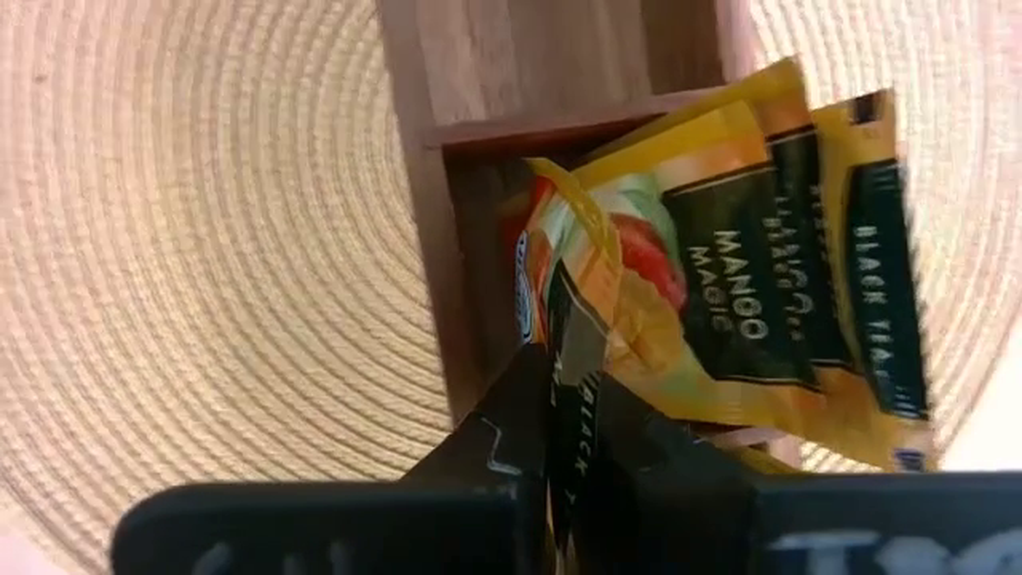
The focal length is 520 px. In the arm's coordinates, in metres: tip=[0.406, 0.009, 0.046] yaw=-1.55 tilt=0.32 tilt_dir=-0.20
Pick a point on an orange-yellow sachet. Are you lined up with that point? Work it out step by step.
Orange-yellow sachet: at (641, 254)
Going straight down, the gripper lands at: (531, 338)
Offset right in the picture: about 0.018 m
Offset up in the picture: about 0.026 m
Picture right, in the arm's axes = (cos(yaw), sin(yaw)) = (cos(-1.55), sin(-1.55)) = (0.021, -1.000)
Picture up, in the arm's axes = (-sin(yaw), cos(yaw)) = (1.000, 0.021)
Move = offset right * picture right + offset up * picture up = 0.018 * (0.021, -1.000) + 0.026 * (1.000, 0.021) = (0.026, -0.017) m
Target = tip + move = (0.406, 0.009) + (0.026, -0.017) = (0.432, -0.008) m
Distance to move = sqrt(0.026^2 + (-0.017)^2) = 0.031 m
Lined up (within 0.02 m)? 0.031 >= 0.02, so no
